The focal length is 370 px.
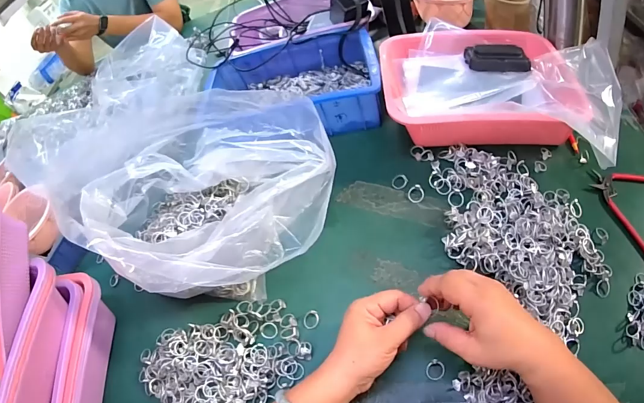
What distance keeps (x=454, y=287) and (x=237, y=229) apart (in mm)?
196

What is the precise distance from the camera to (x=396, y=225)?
0.459 m

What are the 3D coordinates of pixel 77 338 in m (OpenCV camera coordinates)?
(-0.293, 0.162, 0.351)

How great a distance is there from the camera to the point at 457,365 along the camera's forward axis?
338 mm

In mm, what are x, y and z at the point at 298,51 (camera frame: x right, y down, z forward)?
(-32, -278, 643)

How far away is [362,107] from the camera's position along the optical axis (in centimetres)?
52.6

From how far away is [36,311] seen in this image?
0.298 m

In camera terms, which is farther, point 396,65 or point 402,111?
point 396,65

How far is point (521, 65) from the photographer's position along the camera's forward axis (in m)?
0.487

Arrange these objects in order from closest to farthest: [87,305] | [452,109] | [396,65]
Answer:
[87,305]
[452,109]
[396,65]

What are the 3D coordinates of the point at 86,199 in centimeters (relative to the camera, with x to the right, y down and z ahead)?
(-27.4, -1.1, 37.0)

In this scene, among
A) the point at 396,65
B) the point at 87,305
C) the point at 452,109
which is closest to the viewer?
the point at 87,305

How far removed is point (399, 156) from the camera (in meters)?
0.523

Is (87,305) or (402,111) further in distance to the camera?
(402,111)

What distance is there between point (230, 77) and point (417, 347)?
573mm

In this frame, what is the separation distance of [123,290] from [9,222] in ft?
0.769

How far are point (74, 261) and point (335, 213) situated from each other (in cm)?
47.2

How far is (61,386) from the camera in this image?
12.18 inches

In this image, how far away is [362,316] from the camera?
1.051 ft

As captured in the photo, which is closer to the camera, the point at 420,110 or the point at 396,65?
the point at 420,110

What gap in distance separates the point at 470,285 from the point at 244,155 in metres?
0.289

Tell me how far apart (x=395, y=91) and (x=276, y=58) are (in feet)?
0.822

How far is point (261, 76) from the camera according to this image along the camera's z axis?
2.195 feet
